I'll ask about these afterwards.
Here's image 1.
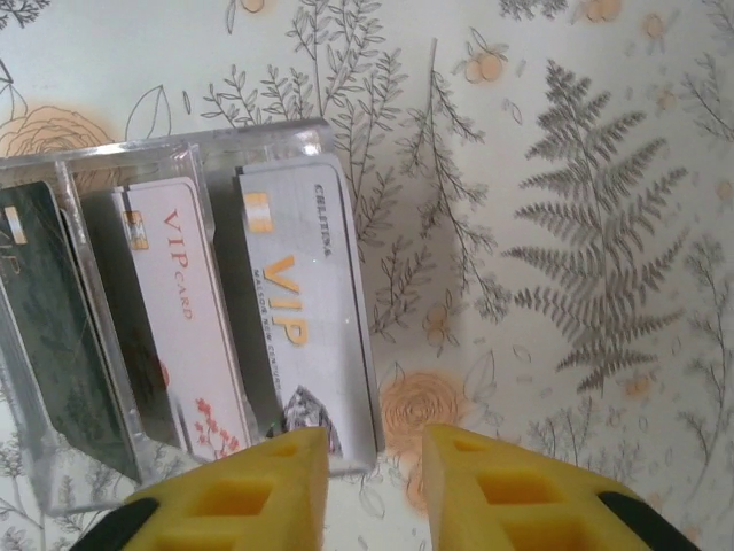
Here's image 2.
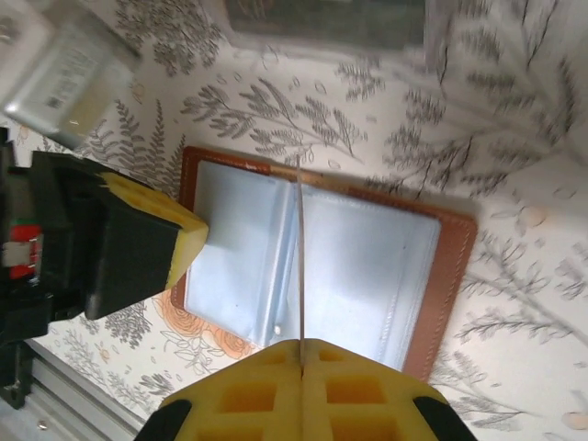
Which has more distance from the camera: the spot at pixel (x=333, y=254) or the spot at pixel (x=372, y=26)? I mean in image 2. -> the spot at pixel (x=333, y=254)
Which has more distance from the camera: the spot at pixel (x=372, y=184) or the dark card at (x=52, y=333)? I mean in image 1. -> the spot at pixel (x=372, y=184)
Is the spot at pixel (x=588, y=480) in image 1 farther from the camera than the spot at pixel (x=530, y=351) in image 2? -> no
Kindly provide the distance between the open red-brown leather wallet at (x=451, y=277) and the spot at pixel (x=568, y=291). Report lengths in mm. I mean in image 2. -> 44 mm
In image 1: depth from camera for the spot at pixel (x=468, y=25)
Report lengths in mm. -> 176 mm
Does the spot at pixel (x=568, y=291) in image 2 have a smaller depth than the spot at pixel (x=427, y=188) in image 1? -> yes
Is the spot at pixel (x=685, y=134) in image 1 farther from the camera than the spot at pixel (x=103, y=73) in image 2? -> yes
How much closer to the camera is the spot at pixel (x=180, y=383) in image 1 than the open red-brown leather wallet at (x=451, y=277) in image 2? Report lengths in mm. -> 23 mm
